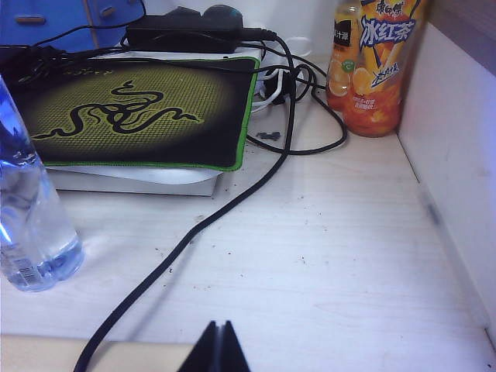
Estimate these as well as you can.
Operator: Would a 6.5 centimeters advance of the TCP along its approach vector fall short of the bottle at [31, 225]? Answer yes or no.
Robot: yes
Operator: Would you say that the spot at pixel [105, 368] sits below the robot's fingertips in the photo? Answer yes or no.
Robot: Yes.
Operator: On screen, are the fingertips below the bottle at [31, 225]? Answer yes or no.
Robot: Yes.
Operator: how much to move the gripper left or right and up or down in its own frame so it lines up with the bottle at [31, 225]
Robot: Move the gripper 13.9 centimeters left and 6.2 centimeters down.
